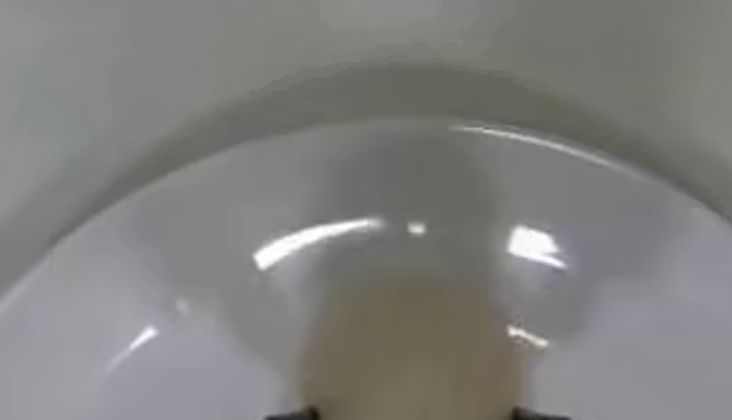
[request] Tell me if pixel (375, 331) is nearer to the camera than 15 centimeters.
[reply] No
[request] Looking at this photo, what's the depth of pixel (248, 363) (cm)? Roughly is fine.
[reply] 24
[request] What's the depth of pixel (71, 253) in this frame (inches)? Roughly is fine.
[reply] 9
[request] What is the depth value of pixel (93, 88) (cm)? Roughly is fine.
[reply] 25
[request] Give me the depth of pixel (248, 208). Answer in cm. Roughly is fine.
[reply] 23
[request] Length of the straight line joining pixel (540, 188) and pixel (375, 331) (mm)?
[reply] 64
